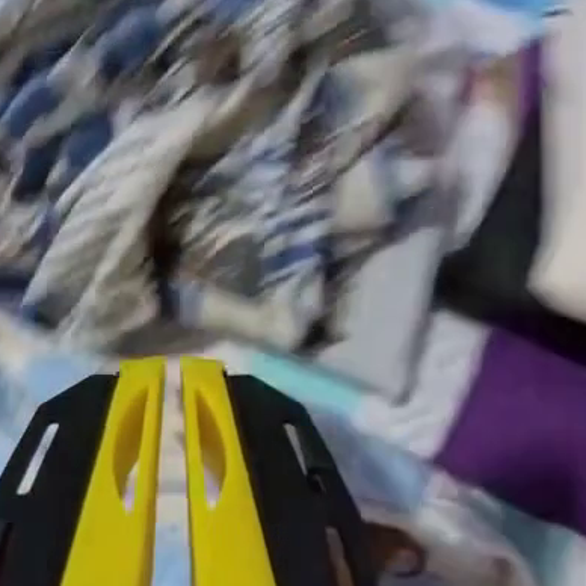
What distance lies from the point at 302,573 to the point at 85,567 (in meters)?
0.036

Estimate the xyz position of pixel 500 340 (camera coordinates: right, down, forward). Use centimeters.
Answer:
(11.1, 2.1, 21.8)

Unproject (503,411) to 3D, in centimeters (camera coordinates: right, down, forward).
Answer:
(10.6, 5.2, 19.7)

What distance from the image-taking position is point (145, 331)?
204mm

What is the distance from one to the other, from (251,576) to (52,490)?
0.040 meters

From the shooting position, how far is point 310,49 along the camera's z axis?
20.6cm

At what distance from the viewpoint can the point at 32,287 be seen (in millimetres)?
205

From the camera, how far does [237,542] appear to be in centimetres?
6.4

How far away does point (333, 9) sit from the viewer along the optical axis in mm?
203

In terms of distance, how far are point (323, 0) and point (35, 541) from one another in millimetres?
251

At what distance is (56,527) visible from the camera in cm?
5.7

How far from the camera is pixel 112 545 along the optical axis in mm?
58

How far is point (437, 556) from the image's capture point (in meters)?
0.173

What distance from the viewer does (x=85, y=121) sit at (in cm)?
19.8

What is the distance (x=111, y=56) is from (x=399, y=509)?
0.880 ft

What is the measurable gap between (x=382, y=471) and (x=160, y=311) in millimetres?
134

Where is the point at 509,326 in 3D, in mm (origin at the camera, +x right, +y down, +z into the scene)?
(116, 14, 219)
